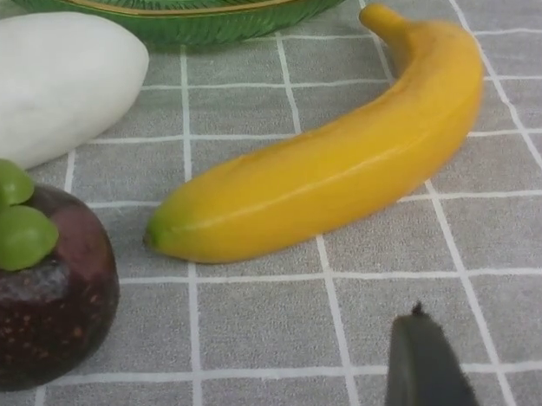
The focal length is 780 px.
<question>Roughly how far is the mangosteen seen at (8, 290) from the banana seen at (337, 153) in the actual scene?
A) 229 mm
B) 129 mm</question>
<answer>B</answer>
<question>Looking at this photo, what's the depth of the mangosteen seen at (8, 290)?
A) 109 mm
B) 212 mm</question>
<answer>B</answer>
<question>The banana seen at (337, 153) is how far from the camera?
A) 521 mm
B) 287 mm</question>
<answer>B</answer>
